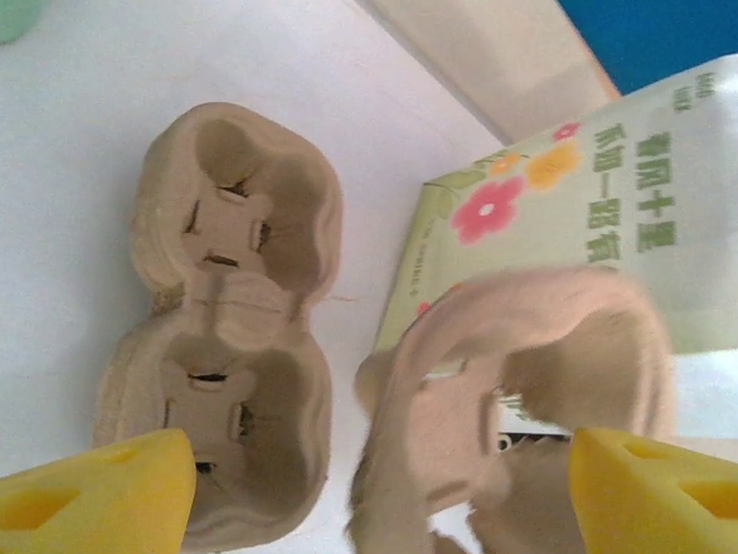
From where this photo was taken, how far away is the surface at 576,388 in millimetres?
Answer:
~149 millimeters
Compute the depth of the surface at 86,380 in camera coordinates. [millimetres]
Answer:
~257 millimeters
Estimate depth: the surface at 246,515. [millimetres]
Answer:
~224 millimeters
